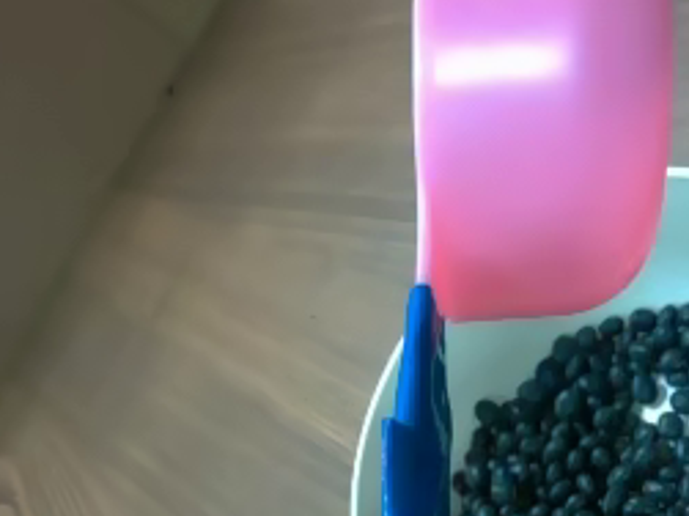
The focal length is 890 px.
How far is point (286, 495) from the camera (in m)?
0.498
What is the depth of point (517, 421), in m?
0.321
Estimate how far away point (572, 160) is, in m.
0.120
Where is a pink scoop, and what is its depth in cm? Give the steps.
Position in the image: (542, 1)
Opposite edges: (415, 107), (671, 107)
Apparent span = 671 − 415 = 256 px
True span ≈ 3.5 cm
Depth = focal length × true span / apparent span = 890 × 3.5 / 256 = 12.2 cm
